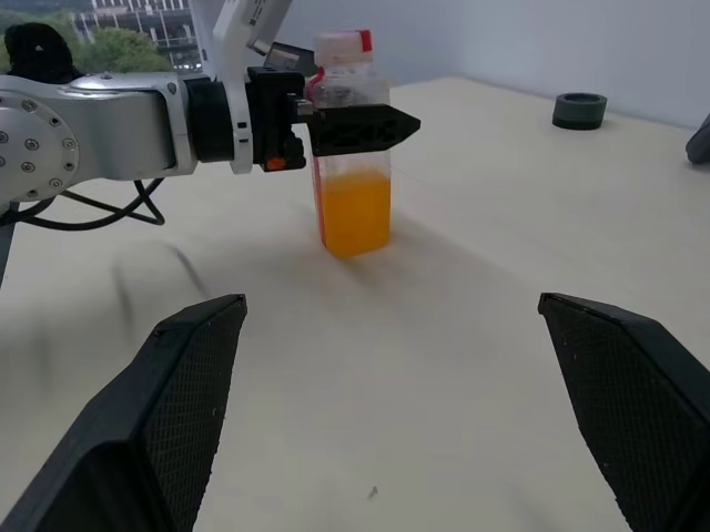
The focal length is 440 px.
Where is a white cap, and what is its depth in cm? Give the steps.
Location: (338, 47)
Edge pixels: (315, 50), (372, 45)
Size in the image = √((372 − 315)² + (50 − 45)²) = 57 px
Actual size ≈ 3.5 cm
Depth = focal length × actual size ÷ size in the image = 440 × 3.5 ÷ 57 = 27.0 cm
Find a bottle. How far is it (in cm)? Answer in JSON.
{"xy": [351, 183], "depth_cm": 31.9}
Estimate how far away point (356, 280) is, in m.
0.33
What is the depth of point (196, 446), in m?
0.07
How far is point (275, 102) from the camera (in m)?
0.28
